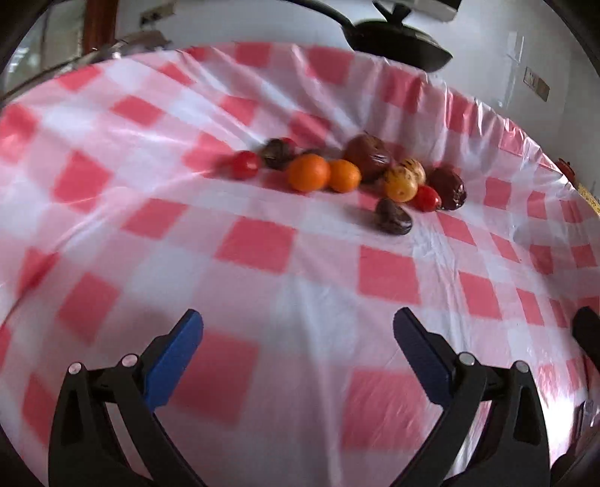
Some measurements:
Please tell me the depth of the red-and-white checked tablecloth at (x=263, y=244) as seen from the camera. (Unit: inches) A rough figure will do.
The red-and-white checked tablecloth at (x=263, y=244) sits about 7 inches away.
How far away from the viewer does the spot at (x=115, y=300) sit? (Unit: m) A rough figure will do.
It's 0.13 meters away.
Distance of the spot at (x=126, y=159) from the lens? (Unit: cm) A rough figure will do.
Roughly 18 centimeters from the viewpoint.
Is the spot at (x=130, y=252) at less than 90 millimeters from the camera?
no
